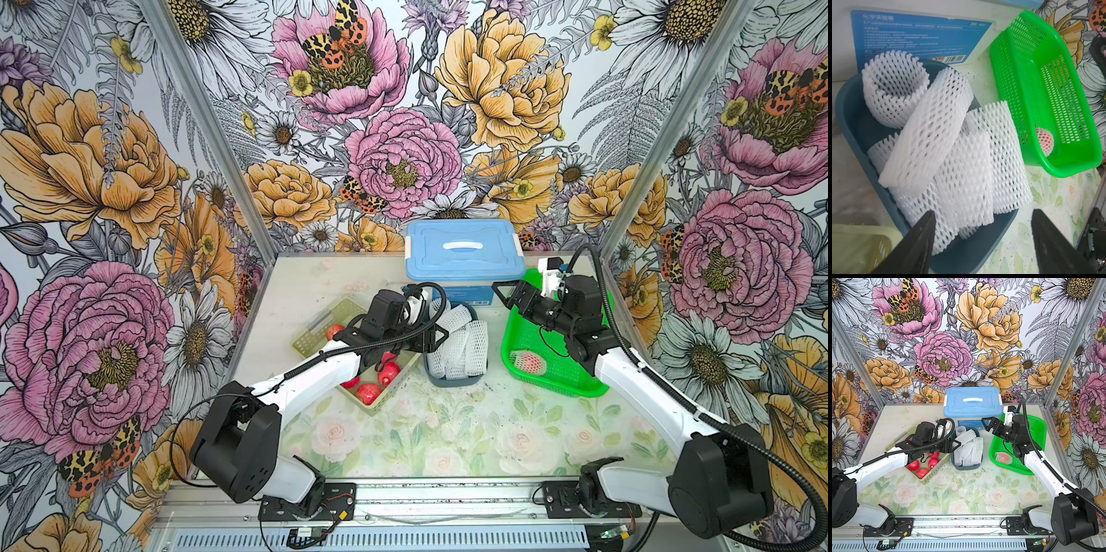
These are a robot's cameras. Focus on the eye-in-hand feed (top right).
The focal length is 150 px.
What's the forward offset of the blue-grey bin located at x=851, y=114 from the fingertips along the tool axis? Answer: Still 10.1 centimetres.
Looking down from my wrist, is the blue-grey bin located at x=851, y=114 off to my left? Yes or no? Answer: Yes.
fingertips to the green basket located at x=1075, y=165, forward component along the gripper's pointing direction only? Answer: About 18.4 centimetres, forward only.
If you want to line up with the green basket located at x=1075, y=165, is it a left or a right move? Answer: My answer: right.
